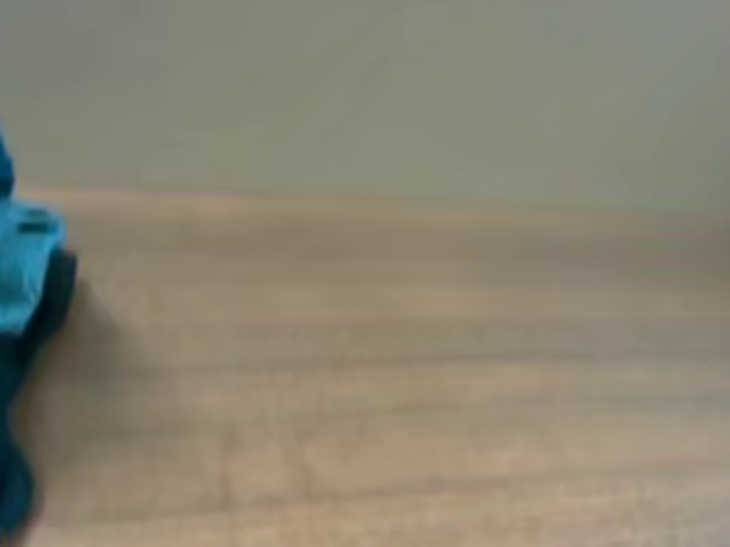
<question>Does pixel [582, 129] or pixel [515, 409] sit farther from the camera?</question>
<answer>pixel [582, 129]</answer>
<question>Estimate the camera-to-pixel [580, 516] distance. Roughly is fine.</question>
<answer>371 mm</answer>
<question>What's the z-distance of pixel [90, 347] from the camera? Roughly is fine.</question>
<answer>428 mm</answer>
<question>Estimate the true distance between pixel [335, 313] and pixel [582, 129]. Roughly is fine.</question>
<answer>314 mm</answer>
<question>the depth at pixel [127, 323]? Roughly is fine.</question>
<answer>452 mm</answer>
